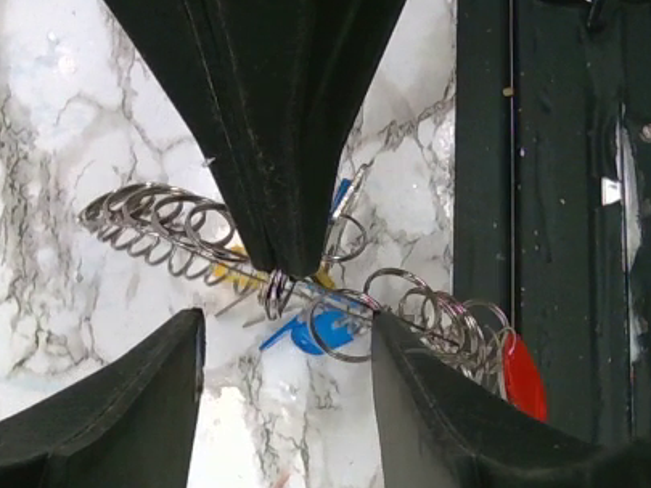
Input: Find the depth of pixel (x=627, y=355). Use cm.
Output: 35 cm.
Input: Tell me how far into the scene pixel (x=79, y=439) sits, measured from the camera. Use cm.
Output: 7 cm.
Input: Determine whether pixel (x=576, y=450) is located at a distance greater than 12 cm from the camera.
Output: No.
